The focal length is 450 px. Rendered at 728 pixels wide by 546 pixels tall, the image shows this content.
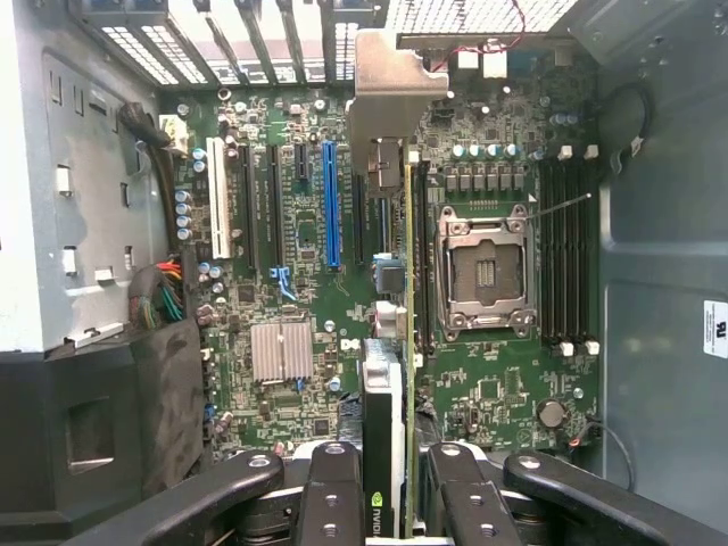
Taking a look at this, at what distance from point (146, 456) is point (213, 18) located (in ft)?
0.753

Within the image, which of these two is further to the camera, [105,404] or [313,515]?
[105,404]

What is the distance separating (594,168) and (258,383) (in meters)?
0.305

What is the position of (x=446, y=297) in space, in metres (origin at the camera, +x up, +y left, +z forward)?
(-0.015, -0.064, 0.342)

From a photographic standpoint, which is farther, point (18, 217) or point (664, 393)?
point (664, 393)

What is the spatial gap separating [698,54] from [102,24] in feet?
1.052

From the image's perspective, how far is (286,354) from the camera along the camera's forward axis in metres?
0.338

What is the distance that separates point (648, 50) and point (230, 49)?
252mm

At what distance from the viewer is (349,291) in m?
0.341

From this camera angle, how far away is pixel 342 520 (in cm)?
7.7

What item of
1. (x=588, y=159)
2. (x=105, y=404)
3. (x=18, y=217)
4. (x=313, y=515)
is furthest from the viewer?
(x=588, y=159)

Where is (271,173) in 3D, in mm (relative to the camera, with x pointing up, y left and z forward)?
(78, 68, 331)

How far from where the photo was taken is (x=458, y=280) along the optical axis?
13.47 inches

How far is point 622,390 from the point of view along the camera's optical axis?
1.082 feet

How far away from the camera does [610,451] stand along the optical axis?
345mm

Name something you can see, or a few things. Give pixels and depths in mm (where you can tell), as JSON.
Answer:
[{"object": "gpu", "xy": [385, 397]}, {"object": "empty processor socket", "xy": [487, 274], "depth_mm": 344}]

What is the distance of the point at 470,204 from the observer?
34.1cm

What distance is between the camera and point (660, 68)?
0.275 m
